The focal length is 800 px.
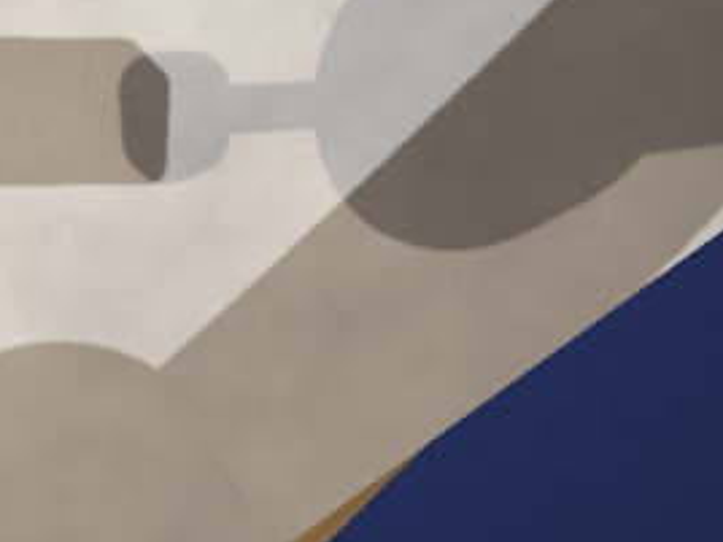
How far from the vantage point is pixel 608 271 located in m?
0.304

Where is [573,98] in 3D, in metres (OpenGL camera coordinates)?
(0.069, 0.057, -0.278)

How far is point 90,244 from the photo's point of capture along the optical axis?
0.820ft

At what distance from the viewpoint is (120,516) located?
0.929 ft

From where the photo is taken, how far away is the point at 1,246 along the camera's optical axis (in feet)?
0.796

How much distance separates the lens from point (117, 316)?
0.260 meters

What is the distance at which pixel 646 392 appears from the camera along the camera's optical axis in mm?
1471

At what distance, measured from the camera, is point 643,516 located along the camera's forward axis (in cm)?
157.0

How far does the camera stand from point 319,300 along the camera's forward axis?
0.277 meters

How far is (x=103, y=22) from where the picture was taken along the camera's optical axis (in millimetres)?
232
